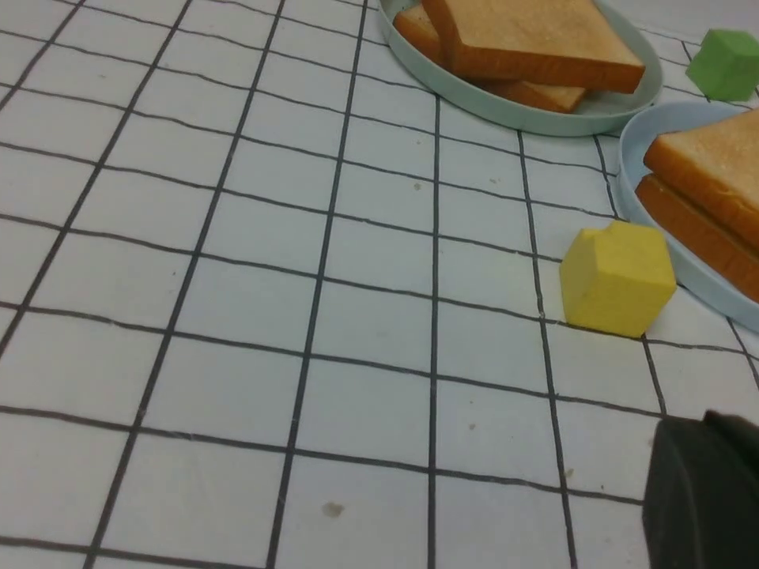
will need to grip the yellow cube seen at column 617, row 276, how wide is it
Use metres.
0.053 m

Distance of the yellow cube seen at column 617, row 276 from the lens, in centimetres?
28.3 cm

